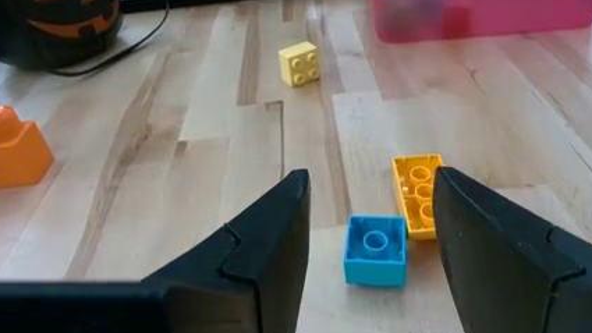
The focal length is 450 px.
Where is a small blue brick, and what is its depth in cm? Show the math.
Location: (375, 257)
Edges: (374, 216), (374, 286)
Apparent size = 286 - 216 = 70 px
Actual size ~ 3.6 cm
Distance = focal length * actual size / apparent size = 450 * 3.6 / 70 = 23.1 cm
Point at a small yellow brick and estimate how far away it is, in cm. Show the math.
Location: (300, 68)
Edges: (296, 44), (303, 84)
Apparent size = sqrt((303 - 296)**2 + (84 - 44)**2) = 41 px
Actual size ~ 3.8 cm
Distance = focal length * actual size / apparent size = 450 * 3.8 / 41 = 41.7 cm
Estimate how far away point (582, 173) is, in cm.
30.3
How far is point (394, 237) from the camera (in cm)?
24.4
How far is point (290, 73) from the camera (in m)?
0.42
